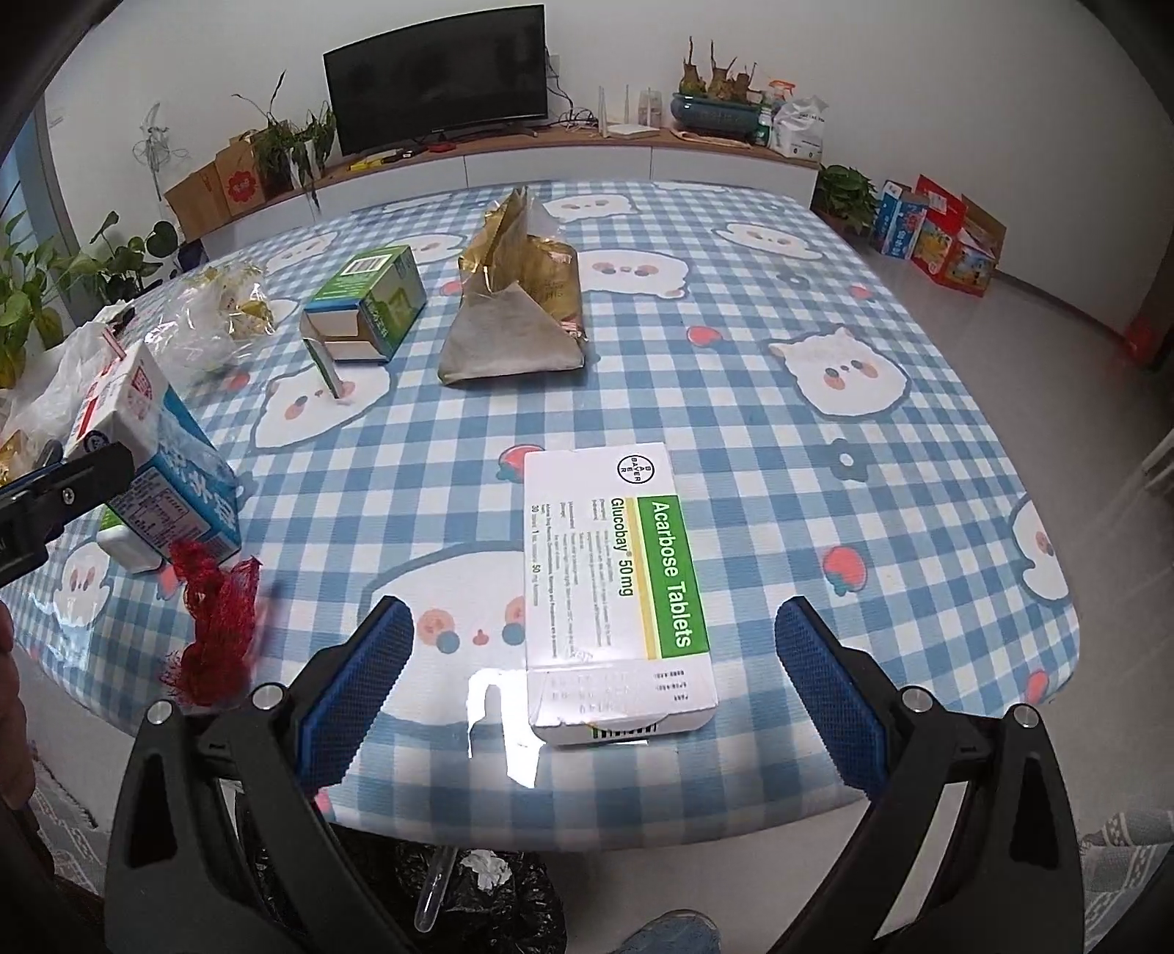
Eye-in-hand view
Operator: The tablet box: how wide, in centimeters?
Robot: I'd put it at 5.9 cm.
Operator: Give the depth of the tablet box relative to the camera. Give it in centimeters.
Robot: It's roughly 15.2 cm from the lens.
